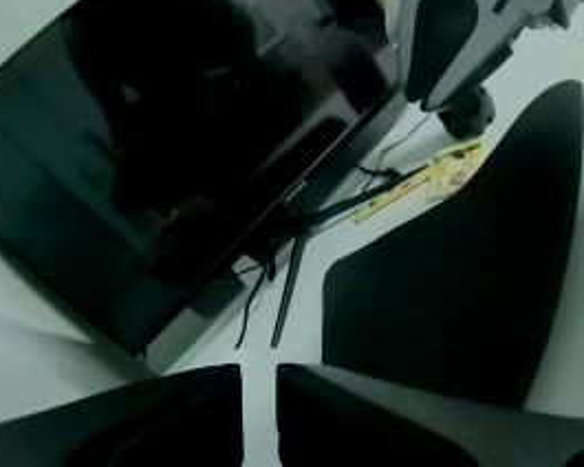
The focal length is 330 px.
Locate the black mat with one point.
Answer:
(477, 232)

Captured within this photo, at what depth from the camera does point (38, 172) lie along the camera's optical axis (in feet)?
1.026

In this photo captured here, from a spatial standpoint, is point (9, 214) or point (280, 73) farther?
point (280, 73)

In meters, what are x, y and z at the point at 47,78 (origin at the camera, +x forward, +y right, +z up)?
(0.293, -0.274, 0.172)

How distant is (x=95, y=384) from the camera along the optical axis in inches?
21.88

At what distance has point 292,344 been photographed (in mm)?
417

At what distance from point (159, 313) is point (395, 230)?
32.3 centimetres

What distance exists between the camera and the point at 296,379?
0.319 ft

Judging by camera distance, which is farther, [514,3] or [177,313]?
[177,313]

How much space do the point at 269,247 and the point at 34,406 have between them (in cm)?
44.4

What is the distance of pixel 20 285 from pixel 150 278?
18.23 inches

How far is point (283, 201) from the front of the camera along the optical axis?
462 millimetres

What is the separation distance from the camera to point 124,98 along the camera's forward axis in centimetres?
33.8

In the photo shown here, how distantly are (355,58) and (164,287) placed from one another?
1.414 feet

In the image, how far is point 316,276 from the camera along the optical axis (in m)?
0.490

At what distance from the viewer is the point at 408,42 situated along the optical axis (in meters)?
0.232

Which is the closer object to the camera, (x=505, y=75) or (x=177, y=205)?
(x=177, y=205)

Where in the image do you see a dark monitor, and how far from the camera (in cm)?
[155, 126], 36.2 cm

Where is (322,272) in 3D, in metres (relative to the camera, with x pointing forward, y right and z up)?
(0.486, 0.045, -0.057)
